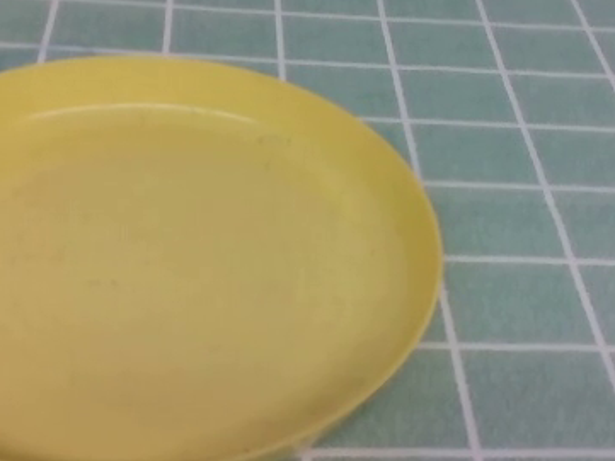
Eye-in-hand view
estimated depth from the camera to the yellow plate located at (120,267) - 32.8 centimetres.
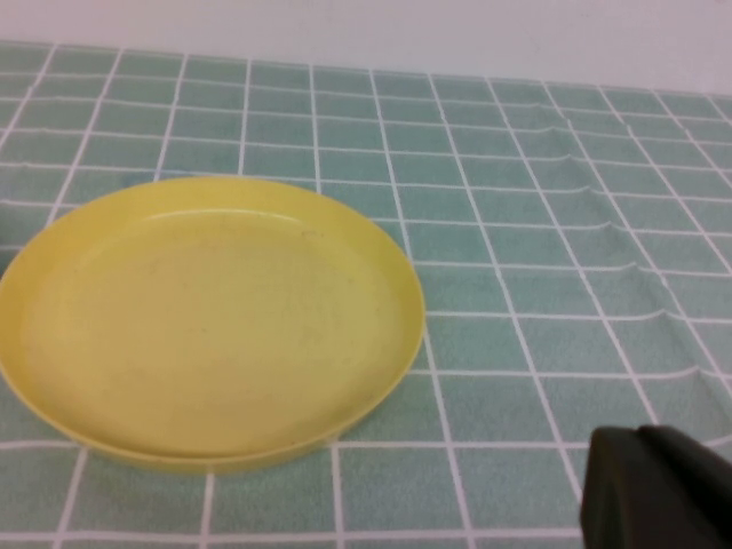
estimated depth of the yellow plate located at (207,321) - 32.4 centimetres.
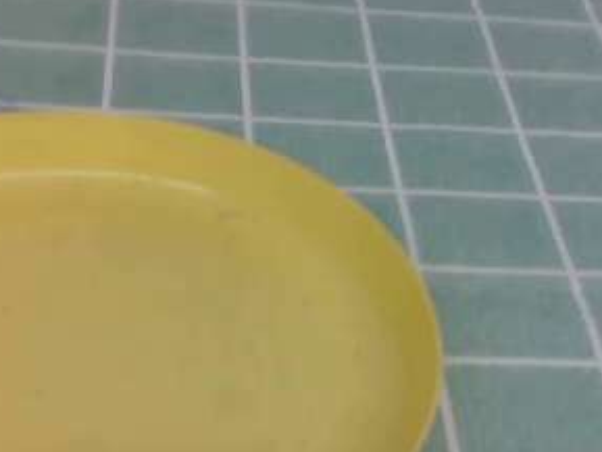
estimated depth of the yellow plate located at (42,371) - 32.3 centimetres.
